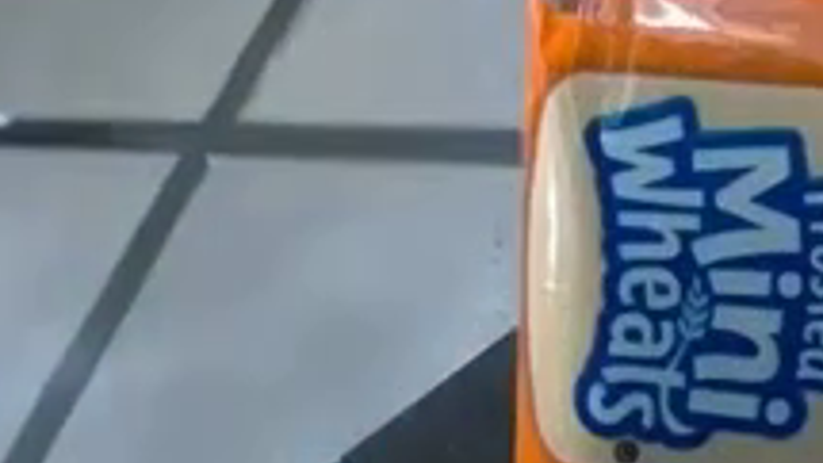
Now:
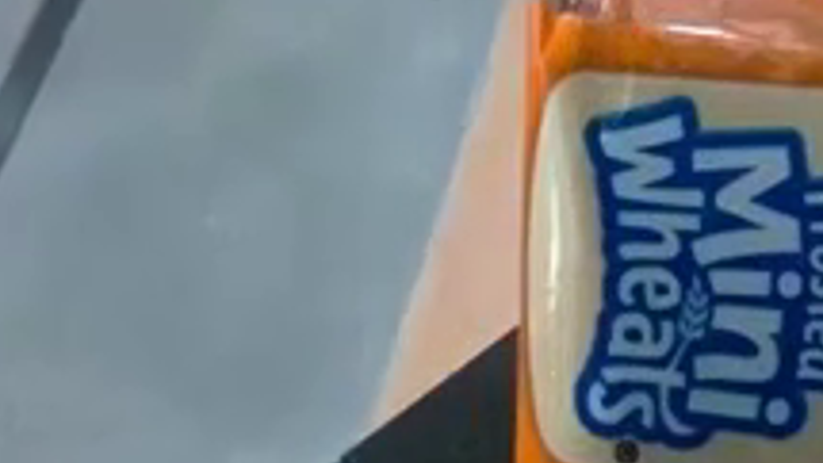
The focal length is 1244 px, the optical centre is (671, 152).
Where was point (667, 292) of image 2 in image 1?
moved
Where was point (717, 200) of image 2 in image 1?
moved
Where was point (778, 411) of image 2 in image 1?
moved
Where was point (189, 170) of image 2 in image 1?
[256, 406]
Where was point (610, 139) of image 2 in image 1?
moved
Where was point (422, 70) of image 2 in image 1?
[482, 315]
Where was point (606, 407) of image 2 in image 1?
moved
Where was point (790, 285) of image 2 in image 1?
moved
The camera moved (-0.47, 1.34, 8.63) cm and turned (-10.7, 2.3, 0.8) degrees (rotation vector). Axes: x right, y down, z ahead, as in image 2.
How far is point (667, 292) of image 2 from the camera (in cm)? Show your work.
Same point in image 1: it moved, so can't triangulate
Depth ≈ 7.0 cm
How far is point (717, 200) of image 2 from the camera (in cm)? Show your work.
Same point in image 1: it moved, so can't triangulate
Depth ≈ 7.0 cm
